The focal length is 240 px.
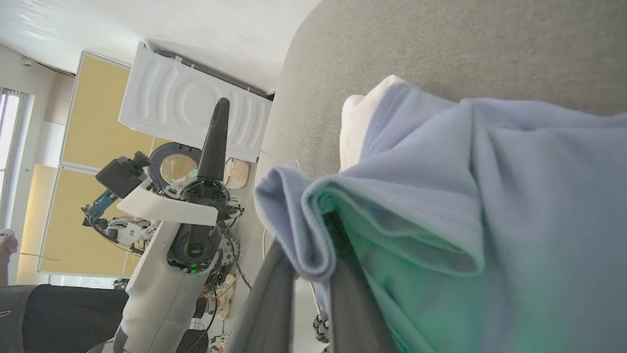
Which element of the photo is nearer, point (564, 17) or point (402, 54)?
point (564, 17)

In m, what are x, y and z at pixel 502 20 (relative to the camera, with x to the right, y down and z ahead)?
(0.117, -0.107, 0.145)

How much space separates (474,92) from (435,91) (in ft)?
0.103

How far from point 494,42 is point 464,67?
20 millimetres

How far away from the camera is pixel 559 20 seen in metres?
0.117

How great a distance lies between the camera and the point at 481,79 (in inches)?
5.89

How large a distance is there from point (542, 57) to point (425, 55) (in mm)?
89

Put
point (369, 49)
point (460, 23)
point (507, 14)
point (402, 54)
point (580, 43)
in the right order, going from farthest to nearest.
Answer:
point (369, 49) > point (402, 54) > point (460, 23) > point (507, 14) > point (580, 43)

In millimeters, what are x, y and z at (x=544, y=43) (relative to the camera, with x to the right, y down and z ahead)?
(122, -80, 122)

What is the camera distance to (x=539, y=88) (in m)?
0.122

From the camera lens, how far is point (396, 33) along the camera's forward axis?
0.237 meters

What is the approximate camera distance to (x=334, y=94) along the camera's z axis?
322 millimetres

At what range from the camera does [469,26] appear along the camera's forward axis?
0.542 feet

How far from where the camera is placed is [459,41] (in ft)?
0.556

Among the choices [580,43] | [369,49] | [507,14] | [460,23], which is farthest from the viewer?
[369,49]

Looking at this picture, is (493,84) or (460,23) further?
(460,23)

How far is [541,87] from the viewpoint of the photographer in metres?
0.121

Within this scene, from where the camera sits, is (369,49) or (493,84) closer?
(493,84)

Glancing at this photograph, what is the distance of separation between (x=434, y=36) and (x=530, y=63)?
87 mm

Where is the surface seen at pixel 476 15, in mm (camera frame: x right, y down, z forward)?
(111, -122, 161)

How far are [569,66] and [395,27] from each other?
172mm

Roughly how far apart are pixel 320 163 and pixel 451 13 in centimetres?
19.0

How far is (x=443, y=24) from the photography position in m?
0.186
